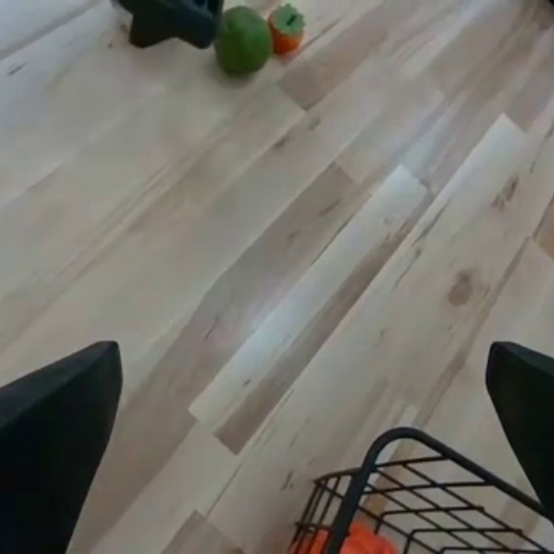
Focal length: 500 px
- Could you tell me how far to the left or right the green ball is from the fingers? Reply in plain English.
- 2.9cm to the left to line up with the green ball.
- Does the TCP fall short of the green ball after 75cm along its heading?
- no
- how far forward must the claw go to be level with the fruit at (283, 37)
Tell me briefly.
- Around 36.2cm forward.
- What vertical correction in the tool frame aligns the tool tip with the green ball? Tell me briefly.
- Target offset 9.7cm up.
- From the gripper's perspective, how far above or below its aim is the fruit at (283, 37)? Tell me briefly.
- Looks like 10.5cm up.
